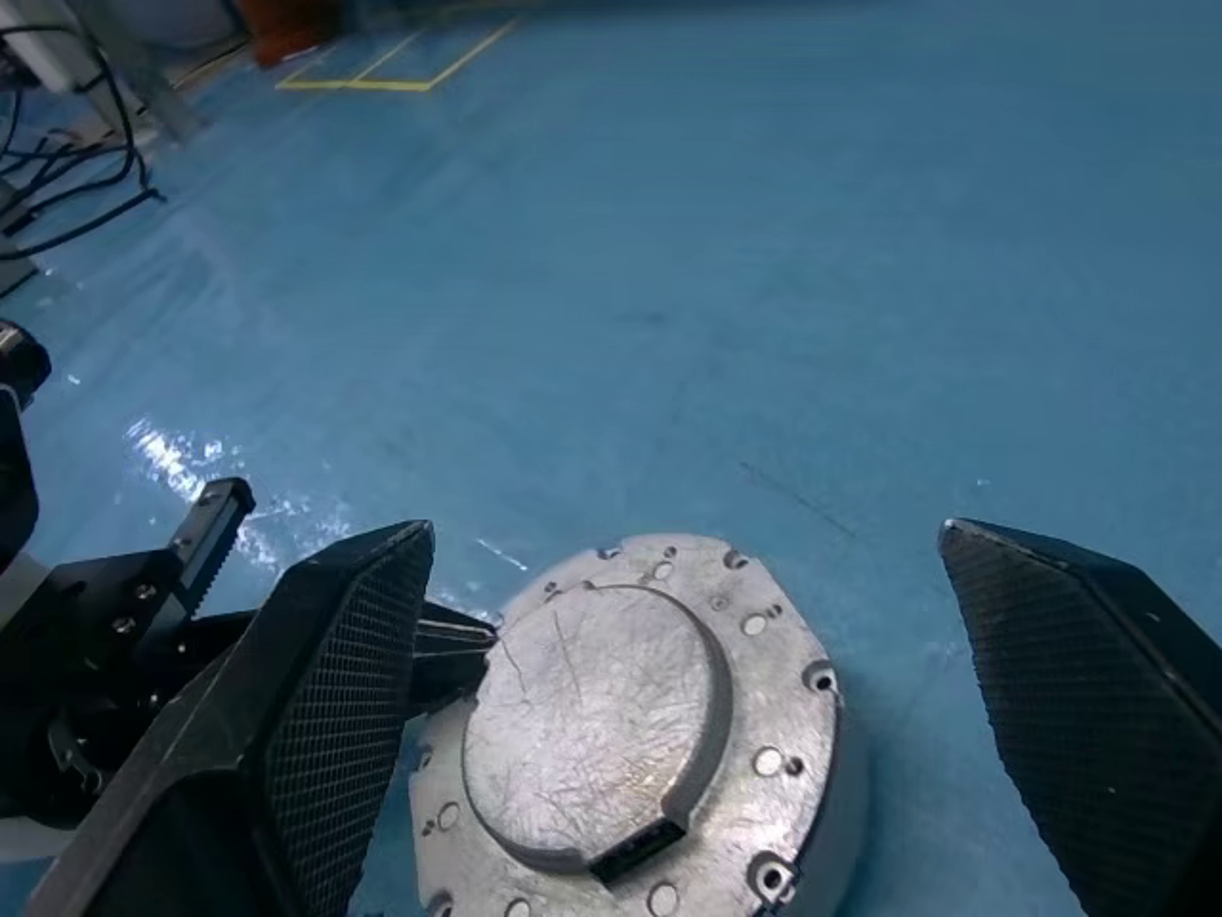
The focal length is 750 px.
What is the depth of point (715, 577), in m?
0.170
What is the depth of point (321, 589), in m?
0.078
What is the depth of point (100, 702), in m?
0.165
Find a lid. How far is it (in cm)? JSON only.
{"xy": [594, 715], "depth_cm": 14.7}
